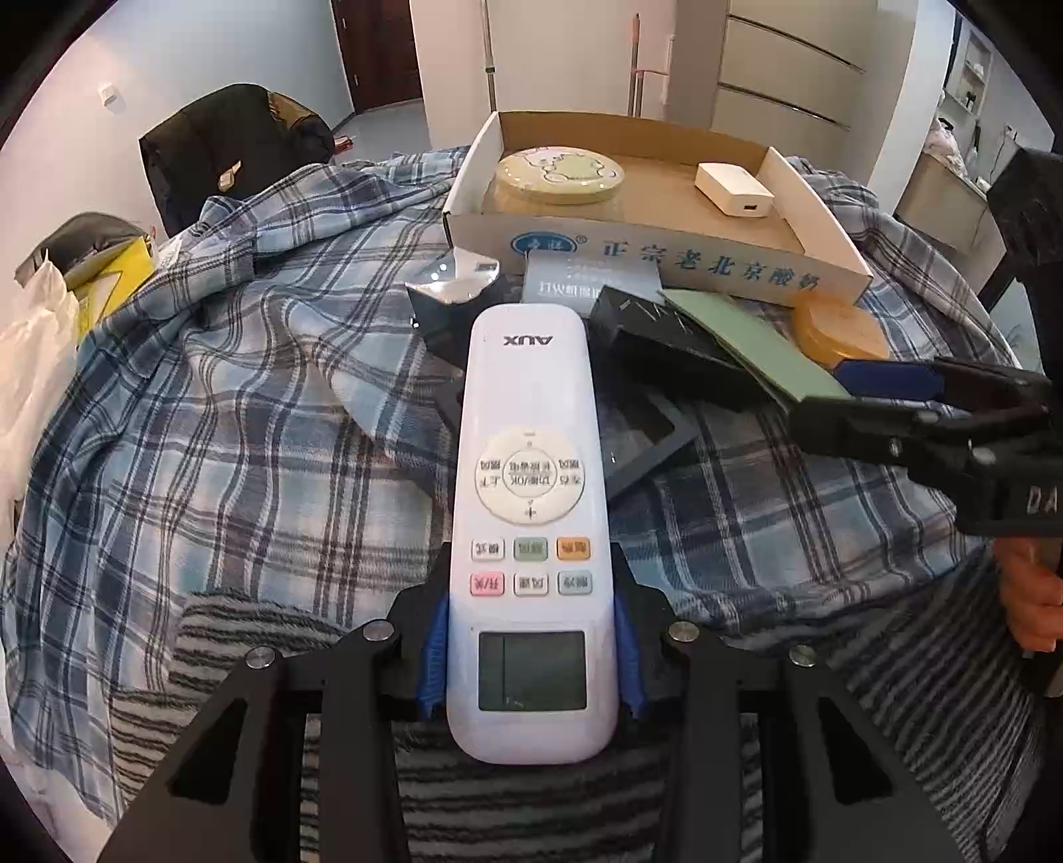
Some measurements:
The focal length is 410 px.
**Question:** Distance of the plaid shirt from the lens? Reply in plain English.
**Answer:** Somewhere near 15.6 centimeters.

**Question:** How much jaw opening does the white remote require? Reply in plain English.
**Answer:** Close to 3.9 centimeters.

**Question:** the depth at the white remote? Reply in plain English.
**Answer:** Maybe 8.5 centimeters.

